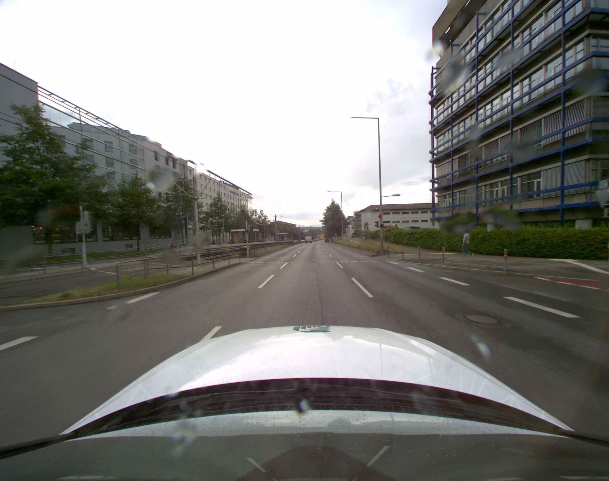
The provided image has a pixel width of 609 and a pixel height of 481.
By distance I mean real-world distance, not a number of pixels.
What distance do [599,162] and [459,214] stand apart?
39.0ft

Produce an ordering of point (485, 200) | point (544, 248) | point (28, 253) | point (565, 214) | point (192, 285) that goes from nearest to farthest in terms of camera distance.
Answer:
point (192, 285) → point (544, 248) → point (565, 214) → point (485, 200) → point (28, 253)

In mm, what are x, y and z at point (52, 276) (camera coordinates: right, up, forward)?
(-13050, -1900, 11630)

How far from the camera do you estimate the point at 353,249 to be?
2822 cm

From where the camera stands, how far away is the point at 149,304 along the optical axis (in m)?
5.59

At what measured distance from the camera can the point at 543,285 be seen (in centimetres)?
707

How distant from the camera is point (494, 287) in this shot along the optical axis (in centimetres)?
679

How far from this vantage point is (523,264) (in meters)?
10.6

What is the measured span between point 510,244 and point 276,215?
4625 centimetres

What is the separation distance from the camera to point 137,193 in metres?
35.1

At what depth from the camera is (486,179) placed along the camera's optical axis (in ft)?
73.1

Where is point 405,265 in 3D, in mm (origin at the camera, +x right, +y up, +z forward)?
(5084, -1394, 12025)

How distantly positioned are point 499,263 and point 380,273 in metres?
6.25

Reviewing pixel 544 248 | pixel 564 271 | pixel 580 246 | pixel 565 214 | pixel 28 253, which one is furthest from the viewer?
pixel 28 253

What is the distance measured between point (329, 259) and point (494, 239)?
1146 cm

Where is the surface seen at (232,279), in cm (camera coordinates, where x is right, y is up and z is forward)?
(-296, -153, 888)

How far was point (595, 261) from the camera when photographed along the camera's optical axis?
35.5 ft

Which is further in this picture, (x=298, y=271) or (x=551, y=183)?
(x=551, y=183)

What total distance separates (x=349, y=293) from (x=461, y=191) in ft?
87.1

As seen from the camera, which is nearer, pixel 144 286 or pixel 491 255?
pixel 144 286

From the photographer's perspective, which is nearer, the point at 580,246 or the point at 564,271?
the point at 564,271

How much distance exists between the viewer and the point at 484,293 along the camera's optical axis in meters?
6.06

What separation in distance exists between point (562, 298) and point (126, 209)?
44522 millimetres
